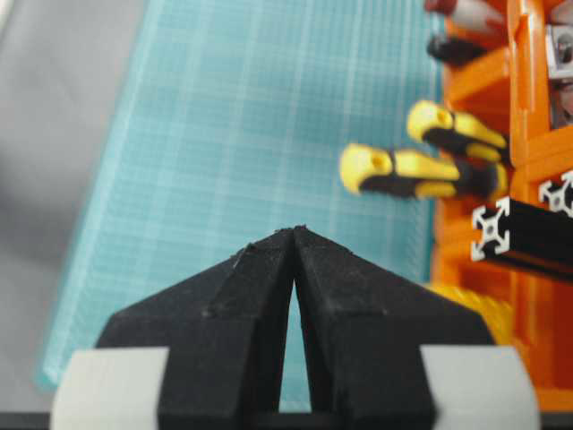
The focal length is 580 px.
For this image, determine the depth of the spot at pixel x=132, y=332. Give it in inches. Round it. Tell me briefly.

The spot at pixel x=132, y=332 lies at roughly 3 inches from the camera.

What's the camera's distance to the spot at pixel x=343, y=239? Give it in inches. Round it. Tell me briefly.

The estimated depth of the spot at pixel x=343, y=239 from the camera is 19 inches.

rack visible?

yep

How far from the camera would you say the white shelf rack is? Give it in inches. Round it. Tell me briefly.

I can't answer that: there isn't a white shelf rack in the photo.

